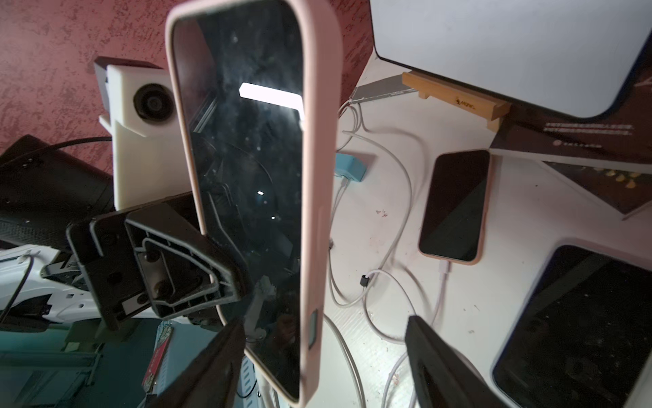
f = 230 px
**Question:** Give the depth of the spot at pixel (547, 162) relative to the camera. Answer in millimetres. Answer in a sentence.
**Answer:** The spot at pixel (547, 162) has a depth from the camera of 255 mm.

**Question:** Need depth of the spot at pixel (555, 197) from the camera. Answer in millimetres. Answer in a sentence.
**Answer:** The range from the camera to the spot at pixel (555, 197) is 249 mm.

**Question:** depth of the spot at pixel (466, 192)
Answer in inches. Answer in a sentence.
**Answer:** The distance from the camera to the spot at pixel (466, 192) is 12.0 in.

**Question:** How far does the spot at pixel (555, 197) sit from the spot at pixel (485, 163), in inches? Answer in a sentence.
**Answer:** Going straight from the spot at pixel (485, 163) to the spot at pixel (555, 197) covers 3.1 in.

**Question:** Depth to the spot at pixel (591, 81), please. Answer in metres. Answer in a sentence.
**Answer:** The distance from the camera to the spot at pixel (591, 81) is 0.201 m.

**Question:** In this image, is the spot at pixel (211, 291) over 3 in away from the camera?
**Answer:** Yep

